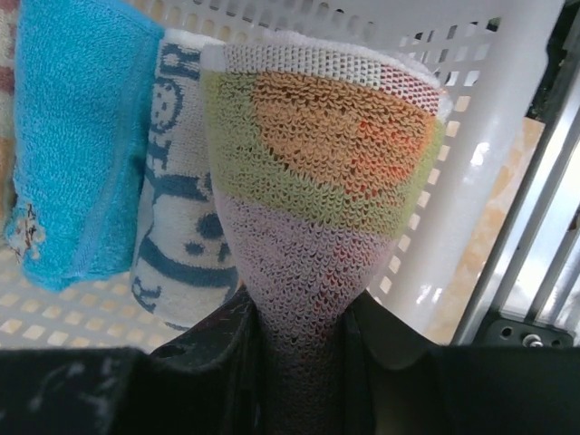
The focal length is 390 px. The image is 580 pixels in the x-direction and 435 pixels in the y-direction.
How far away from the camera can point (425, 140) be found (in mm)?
96

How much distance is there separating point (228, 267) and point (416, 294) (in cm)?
8.7

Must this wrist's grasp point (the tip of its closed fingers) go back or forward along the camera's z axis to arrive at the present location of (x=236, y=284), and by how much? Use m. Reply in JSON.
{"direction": "forward", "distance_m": 0.044}

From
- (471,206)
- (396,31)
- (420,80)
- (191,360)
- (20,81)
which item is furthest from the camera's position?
(396,31)

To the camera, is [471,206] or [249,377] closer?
[249,377]

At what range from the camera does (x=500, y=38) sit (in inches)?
5.52

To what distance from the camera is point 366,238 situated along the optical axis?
0.317 ft

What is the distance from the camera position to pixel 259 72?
8.9 cm

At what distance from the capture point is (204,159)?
17.6 centimetres

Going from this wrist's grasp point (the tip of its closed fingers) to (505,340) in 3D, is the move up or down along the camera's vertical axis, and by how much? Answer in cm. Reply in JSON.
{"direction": "down", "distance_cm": 6.7}

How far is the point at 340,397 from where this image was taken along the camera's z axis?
10.4 cm

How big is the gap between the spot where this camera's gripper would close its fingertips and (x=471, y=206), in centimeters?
7.0

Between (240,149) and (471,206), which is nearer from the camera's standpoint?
(240,149)

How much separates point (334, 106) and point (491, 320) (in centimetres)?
25.1

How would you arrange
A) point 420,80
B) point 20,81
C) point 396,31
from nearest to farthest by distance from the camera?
point 420,80 < point 20,81 < point 396,31

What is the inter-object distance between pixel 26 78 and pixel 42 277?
0.286ft

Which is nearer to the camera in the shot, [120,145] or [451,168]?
[451,168]

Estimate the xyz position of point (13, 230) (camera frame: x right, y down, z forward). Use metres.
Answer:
(-0.130, 0.006, 0.193)

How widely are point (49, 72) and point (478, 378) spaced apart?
0.632 ft

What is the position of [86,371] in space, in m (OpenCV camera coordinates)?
(-0.017, 0.013, 0.034)

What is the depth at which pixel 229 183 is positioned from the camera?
0.099m

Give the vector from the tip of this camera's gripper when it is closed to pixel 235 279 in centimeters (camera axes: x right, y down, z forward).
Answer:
(-3.3, 0.8, 4.3)

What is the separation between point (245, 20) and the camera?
0.227 m

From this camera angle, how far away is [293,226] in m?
0.095

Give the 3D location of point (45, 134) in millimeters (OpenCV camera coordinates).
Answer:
(-104, -35, 174)

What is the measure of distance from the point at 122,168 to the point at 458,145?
149 mm

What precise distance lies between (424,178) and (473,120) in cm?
6.1
